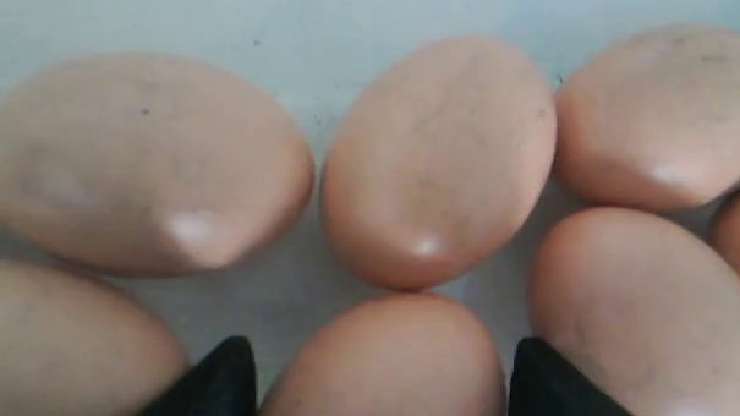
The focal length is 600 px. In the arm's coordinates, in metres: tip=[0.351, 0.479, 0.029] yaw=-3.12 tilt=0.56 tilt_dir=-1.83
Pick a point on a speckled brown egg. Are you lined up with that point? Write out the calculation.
Speckled brown egg: pixel (669, 116)
Where the gripper would land: (386, 380)
Gap right in the picture ~ 0.051 m
Gap up in the picture ~ 0.052 m
Picture right, in the arm's axes = (cos(yaw), sin(yaw)) = (cos(-3.12), sin(-3.12)) = (-1.000, -0.022)
Picture up, in the arm's axes = (-sin(yaw), cos(yaw)) = (0.022, -1.000)
Move = gap right * picture right + gap up * picture up = 0.051 * (-1.000, -0.022) + 0.052 * (0.022, -1.000) = (-0.050, -0.053) m
Target = tip + move = (0.351, 0.479) + (-0.050, -0.053) = (0.301, 0.426) m
Length of the move = sqrt((-0.050)**2 + (-0.053)**2) = 0.073 m
Lined up (within 0.02 m)? 0.073 >= 0.02, so no
